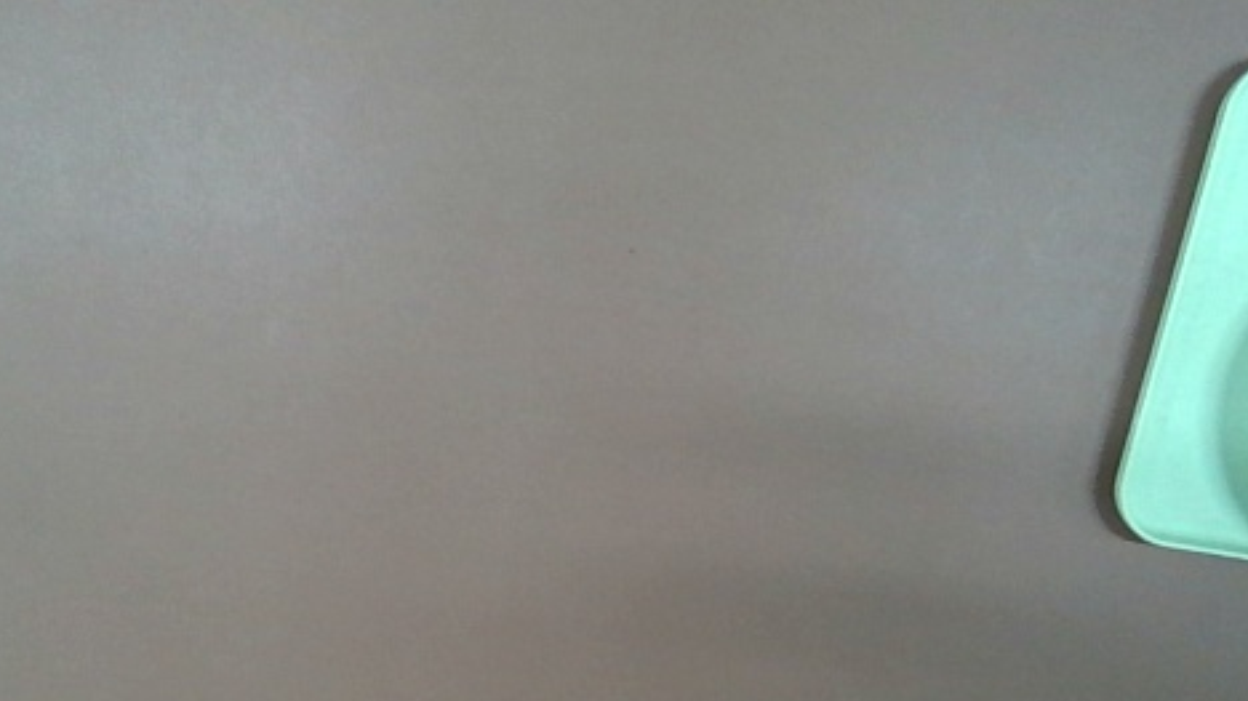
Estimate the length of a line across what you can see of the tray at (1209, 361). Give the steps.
Actual span ≈ 26.0 cm
Edge pixels: (1232, 556), (1241, 79)
Apparent span = √((1241 - 1232)² + (556 - 79)²) = 477 px
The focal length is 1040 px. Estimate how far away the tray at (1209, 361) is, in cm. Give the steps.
Distance from the camera = focal length · actual span / apparent span = 1040 · 26.0 / 477 = 56.7 cm
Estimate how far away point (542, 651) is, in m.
0.598
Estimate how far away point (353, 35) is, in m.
0.538
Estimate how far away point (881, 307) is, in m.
0.564
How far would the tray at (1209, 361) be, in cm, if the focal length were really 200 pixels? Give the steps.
Distance from the camera = focal length · actual span / apparent span = 200 · 26.0 / 477 = 10.9 cm
